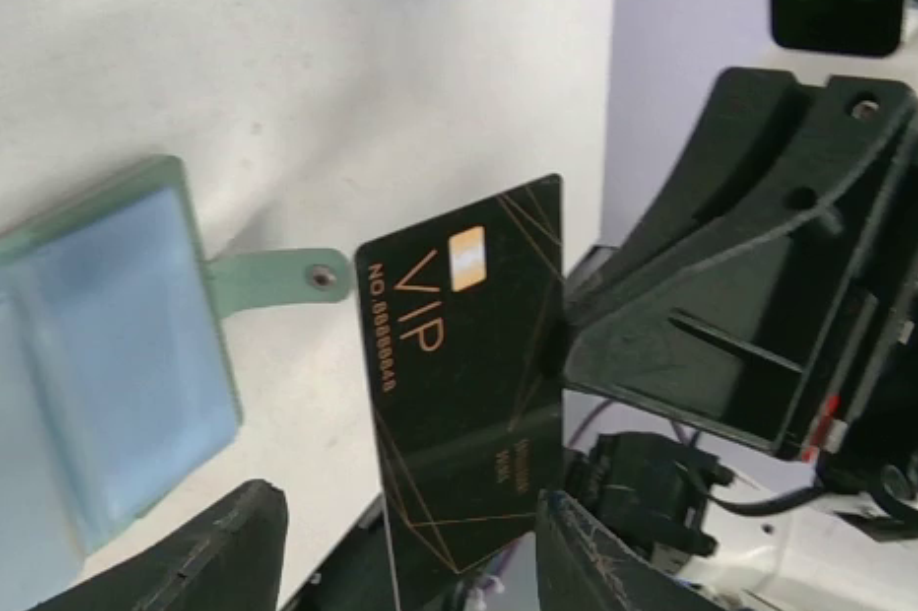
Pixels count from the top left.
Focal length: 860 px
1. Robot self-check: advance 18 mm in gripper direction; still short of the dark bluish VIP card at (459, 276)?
Yes.
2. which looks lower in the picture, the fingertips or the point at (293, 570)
The point at (293, 570).
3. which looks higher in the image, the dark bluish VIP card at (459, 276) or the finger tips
The dark bluish VIP card at (459, 276).
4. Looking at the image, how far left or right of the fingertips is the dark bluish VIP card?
Right by 9 mm.
